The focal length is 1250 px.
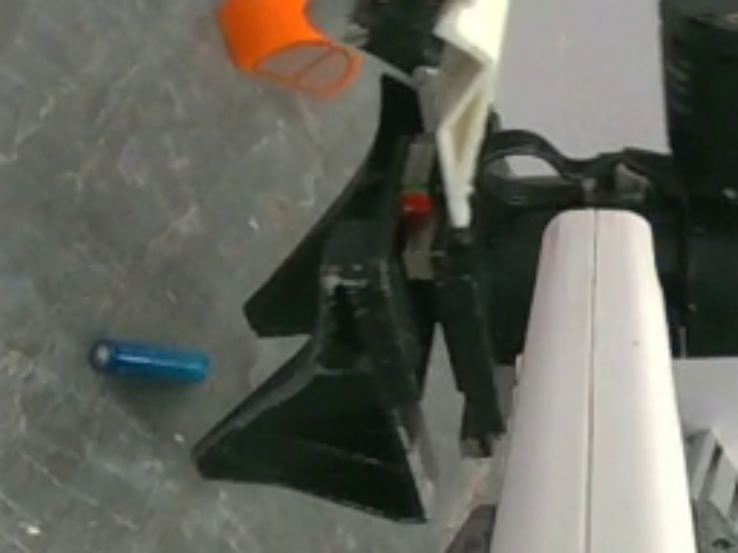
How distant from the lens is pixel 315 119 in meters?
0.61

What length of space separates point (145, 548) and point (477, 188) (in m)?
0.15

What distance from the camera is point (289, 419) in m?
0.38

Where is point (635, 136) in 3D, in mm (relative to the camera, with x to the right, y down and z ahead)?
(167, -87, 770)

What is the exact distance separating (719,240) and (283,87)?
1.010ft

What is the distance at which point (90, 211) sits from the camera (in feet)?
1.50

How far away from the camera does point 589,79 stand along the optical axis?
770 mm

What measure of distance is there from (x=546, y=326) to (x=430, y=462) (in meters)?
0.23

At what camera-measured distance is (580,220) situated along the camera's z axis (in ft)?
0.58

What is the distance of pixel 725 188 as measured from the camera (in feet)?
1.04

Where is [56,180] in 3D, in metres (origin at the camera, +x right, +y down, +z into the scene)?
(-0.101, -0.031, 0.450)

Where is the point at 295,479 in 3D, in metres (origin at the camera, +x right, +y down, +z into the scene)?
(-0.021, 0.064, 0.395)

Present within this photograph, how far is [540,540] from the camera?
9.6cm

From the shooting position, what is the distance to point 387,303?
319 mm

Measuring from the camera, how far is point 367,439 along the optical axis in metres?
0.37
